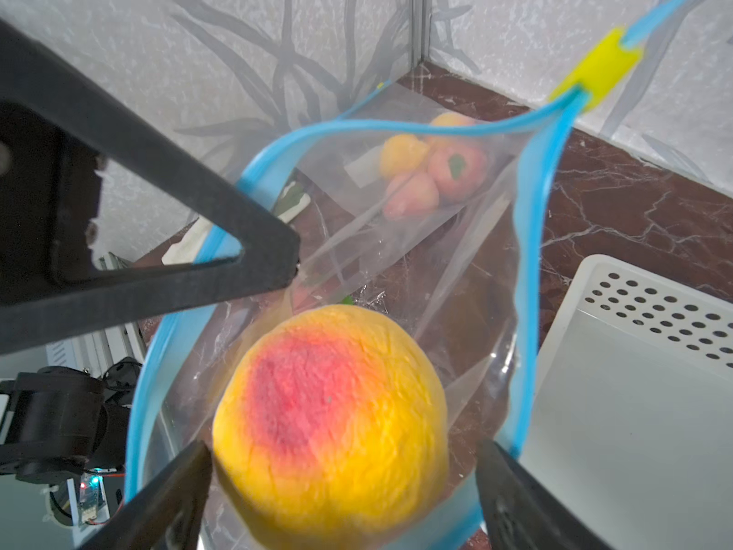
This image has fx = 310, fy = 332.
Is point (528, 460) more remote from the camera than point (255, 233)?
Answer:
yes
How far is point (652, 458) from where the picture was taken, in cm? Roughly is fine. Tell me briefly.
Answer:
Estimated at 30cm.
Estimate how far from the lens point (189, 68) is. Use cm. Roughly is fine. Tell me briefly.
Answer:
About 44cm.
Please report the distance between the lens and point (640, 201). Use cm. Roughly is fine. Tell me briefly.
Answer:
About 44cm.
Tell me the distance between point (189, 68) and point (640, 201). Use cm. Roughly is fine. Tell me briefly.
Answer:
I'd say 65cm.
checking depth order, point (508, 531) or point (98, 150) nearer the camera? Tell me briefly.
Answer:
Point (98, 150) is closer to the camera.
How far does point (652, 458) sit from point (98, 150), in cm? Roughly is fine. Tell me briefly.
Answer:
Estimated: 44cm.
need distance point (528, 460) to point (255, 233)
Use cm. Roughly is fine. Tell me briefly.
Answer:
Just about 35cm.
